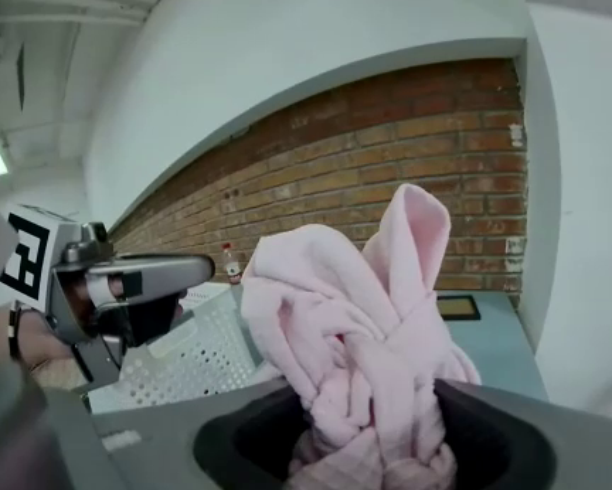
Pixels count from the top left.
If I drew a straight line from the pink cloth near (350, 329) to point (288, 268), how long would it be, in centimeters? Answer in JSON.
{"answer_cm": 4}
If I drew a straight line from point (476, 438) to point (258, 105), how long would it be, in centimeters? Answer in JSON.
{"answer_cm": 83}
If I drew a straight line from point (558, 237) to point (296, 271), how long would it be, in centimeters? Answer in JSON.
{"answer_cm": 50}
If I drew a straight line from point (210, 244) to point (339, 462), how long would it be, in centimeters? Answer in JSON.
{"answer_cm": 129}
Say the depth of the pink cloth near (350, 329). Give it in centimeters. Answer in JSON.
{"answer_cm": 9}
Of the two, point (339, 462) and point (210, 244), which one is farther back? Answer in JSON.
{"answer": "point (210, 244)"}
